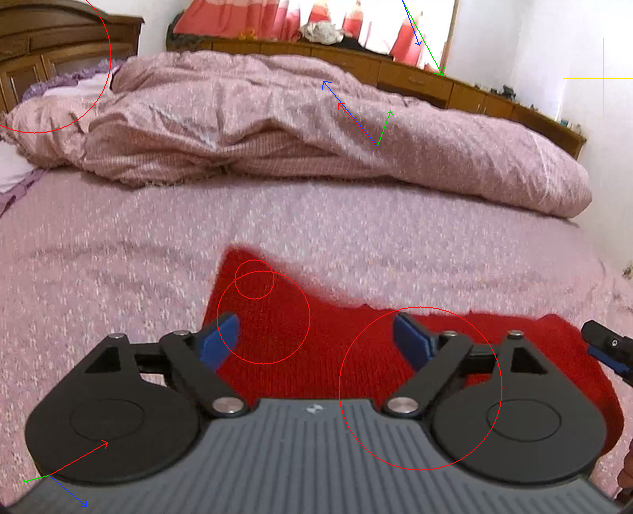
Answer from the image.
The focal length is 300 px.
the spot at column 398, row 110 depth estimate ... 536 mm
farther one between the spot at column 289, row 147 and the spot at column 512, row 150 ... the spot at column 512, row 150
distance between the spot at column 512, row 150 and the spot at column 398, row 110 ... 342 mm
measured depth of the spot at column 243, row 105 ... 508 mm
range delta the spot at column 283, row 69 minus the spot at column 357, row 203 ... 356 mm
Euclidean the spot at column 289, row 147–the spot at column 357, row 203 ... 158 mm
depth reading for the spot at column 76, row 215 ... 374 mm
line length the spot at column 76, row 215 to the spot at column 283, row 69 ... 796 mm
